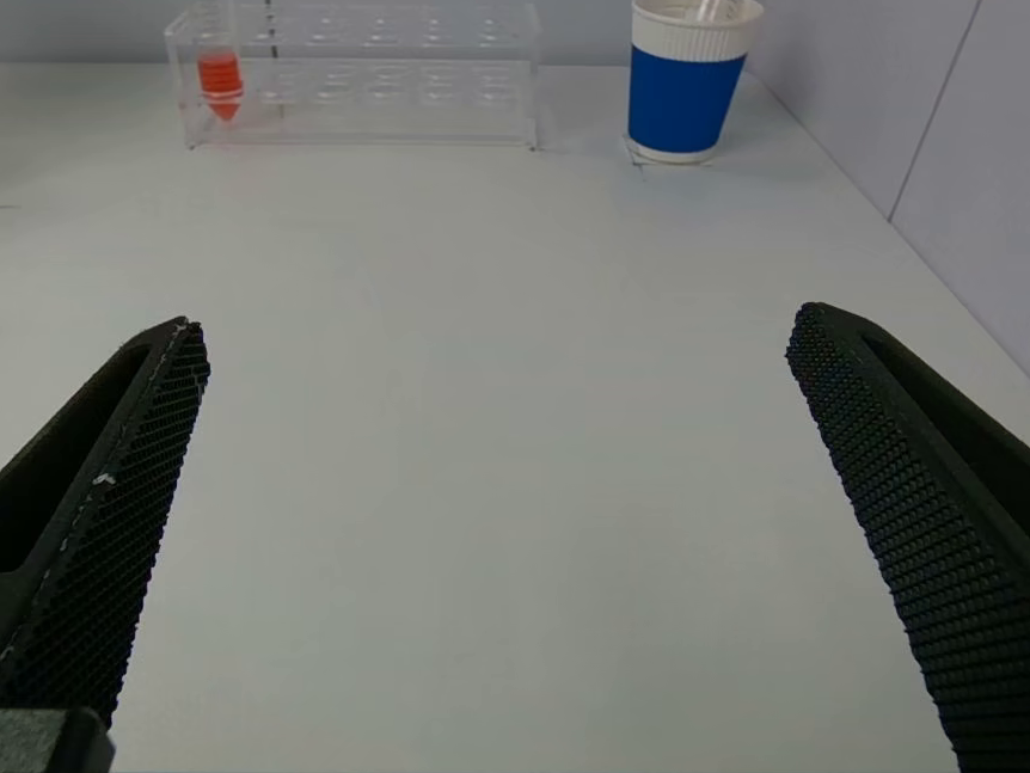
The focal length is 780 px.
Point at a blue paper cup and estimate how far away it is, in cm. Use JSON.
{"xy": [690, 54], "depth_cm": 45.2}
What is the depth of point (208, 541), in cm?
26.8
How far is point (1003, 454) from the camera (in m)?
0.088
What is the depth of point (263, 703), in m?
0.223
